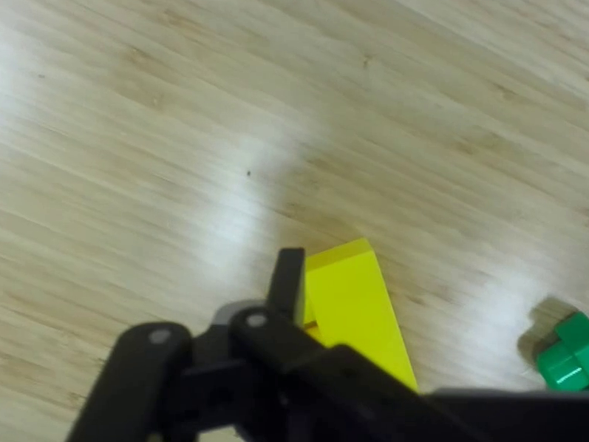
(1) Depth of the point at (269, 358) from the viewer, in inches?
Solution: Its depth is about 4.1 inches.
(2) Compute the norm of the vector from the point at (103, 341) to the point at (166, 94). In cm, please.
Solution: Approximately 13.5 centimeters.
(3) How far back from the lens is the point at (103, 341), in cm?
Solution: Approximately 30.4 centimeters.
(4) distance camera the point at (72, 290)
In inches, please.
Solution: The depth is 11.7 inches.
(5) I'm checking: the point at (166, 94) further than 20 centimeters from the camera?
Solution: Yep
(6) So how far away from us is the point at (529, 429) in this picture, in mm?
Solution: I'd say 85 millimeters.
